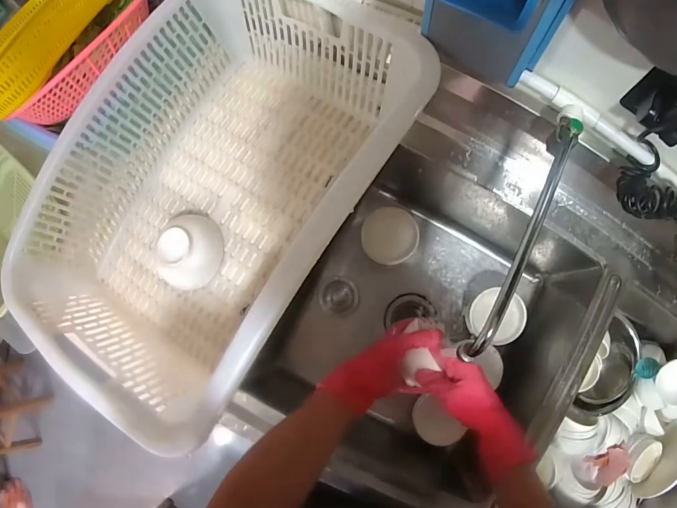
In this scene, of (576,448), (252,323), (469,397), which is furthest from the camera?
(576,448)

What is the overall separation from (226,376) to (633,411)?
2.745 feet

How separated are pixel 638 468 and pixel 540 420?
41.9 cm

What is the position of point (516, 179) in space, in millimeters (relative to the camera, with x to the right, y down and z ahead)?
(276, -126, 603)

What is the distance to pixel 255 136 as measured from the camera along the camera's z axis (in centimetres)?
61.7

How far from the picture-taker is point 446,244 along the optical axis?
85.0cm

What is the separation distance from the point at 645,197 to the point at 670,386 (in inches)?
20.91

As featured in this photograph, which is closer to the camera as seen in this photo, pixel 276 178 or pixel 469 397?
pixel 469 397

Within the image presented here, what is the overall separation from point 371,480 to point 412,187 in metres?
0.580

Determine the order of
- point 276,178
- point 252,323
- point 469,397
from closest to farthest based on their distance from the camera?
point 252,323 < point 469,397 < point 276,178

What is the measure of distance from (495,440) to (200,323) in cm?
44.4

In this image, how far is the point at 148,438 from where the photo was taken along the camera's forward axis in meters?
0.379

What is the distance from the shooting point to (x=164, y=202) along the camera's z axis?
61.9cm

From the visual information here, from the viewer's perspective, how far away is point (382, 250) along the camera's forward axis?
0.801 meters

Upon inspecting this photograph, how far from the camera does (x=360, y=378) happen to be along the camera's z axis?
1.604 ft

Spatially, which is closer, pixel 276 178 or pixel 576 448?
pixel 276 178

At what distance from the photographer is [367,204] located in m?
0.876

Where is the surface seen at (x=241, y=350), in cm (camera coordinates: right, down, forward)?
(-9.7, 9.1, 38.9)

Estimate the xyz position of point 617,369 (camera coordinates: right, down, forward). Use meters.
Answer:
(0.603, 0.235, 0.717)

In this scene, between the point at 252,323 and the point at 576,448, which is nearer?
the point at 252,323

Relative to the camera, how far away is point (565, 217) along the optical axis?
0.587 meters

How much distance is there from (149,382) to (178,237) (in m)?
0.196

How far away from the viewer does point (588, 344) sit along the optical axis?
21.70 inches
